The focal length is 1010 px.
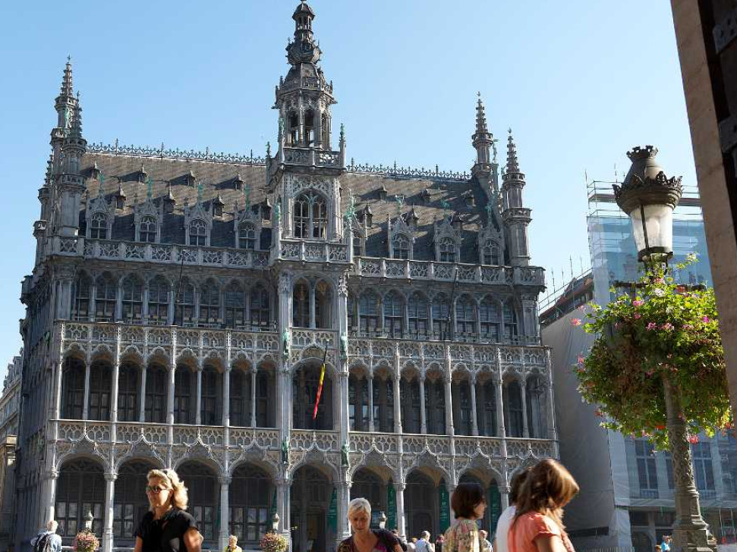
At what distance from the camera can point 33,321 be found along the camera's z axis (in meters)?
46.7

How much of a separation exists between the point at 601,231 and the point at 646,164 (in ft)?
128

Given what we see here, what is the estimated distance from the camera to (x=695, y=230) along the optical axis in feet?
149

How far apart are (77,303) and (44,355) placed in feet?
8.75

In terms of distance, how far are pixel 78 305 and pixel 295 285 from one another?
9.49 metres

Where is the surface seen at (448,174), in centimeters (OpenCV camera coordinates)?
(408, -542, 5485)

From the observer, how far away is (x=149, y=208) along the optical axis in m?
45.4

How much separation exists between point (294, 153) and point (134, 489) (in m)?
16.3

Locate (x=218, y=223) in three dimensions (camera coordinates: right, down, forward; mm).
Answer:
(-6997, -2454, 46512)

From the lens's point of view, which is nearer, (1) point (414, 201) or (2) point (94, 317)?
(2) point (94, 317)

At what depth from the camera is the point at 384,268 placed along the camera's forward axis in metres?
47.1

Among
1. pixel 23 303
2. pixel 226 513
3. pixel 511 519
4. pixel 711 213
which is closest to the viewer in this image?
pixel 711 213

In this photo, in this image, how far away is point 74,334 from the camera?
40.3 metres

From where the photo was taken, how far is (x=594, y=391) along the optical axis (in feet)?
32.2

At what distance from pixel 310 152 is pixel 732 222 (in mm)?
41829

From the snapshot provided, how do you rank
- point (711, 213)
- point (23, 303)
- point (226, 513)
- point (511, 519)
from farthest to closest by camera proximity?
point (23, 303) → point (226, 513) → point (511, 519) → point (711, 213)

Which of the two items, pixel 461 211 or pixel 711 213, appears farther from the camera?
pixel 461 211

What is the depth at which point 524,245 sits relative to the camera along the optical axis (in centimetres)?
4990

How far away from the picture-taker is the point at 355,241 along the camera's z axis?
1905 inches

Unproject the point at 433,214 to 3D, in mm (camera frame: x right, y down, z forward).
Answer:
(3077, -3087, 51539)

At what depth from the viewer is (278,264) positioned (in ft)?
144

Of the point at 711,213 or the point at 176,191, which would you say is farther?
the point at 176,191

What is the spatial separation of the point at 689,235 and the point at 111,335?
2473 centimetres
